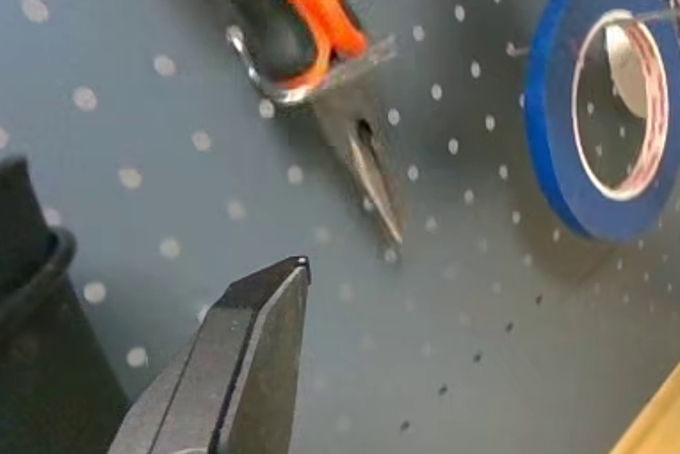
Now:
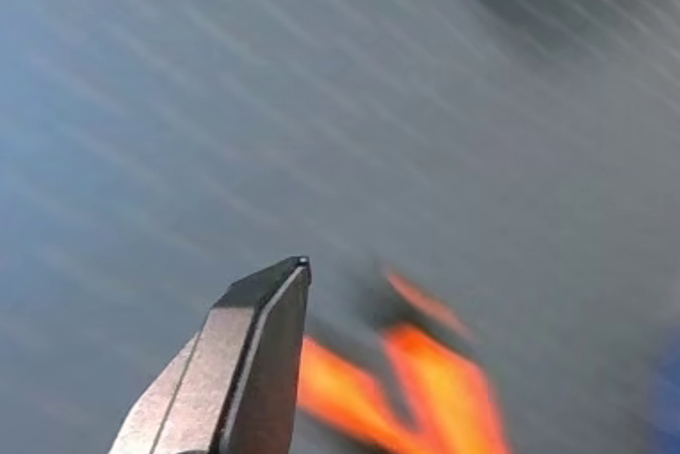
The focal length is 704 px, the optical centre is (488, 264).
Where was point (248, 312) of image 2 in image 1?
on the gripper
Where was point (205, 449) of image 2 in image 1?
on the gripper
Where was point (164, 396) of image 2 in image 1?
on the gripper
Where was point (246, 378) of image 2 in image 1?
on the gripper
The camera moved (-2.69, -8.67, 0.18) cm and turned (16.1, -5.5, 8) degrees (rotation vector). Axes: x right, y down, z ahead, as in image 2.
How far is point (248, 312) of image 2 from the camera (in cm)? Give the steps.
Same point in image 1: it moves with the camera, so can't triangulate
Depth ≈ 9.8 cm
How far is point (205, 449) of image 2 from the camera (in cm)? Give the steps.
Same point in image 1: it moves with the camera, so can't triangulate
Depth ≈ 7.7 cm
